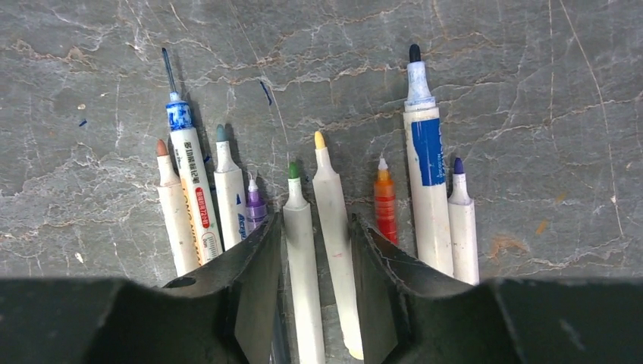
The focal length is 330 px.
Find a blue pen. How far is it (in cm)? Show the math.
Position in the image: (425, 158)
Edge pixels: (408, 162), (443, 159)
Size in the image = sqrt((443 - 408)**2 + (162 - 159)**2) = 35 px
Physical size ~ 1.4 cm
Distance = focal length * physical size / size in the image = 330 * 1.4 / 35 = 13.2 cm
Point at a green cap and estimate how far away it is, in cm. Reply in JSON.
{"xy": [293, 174], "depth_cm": 14.8}
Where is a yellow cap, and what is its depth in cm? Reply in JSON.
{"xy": [320, 144], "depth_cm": 14.6}
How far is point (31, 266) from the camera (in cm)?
16.4
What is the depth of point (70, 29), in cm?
14.1
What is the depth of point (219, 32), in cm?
14.1
